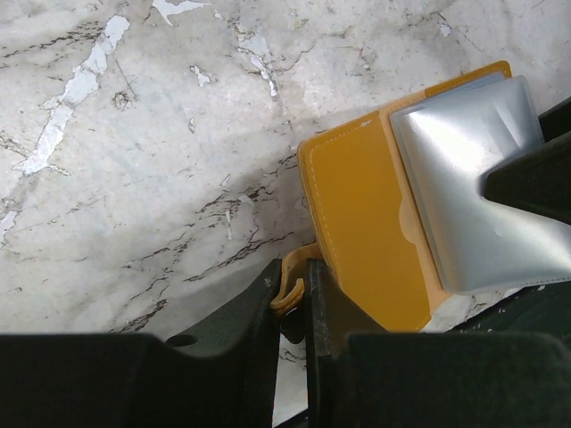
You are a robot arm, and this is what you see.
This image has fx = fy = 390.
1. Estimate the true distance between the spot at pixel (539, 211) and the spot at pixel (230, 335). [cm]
13.4 cm
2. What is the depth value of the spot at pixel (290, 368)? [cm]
17.0 cm
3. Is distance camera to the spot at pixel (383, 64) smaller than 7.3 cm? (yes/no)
no
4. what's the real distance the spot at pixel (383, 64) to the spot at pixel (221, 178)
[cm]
9.4 cm
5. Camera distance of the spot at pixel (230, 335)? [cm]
7.7 cm
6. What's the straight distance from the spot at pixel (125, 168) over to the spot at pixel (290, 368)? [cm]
10.7 cm
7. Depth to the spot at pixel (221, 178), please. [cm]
15.6 cm
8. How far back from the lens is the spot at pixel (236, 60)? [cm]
15.6 cm
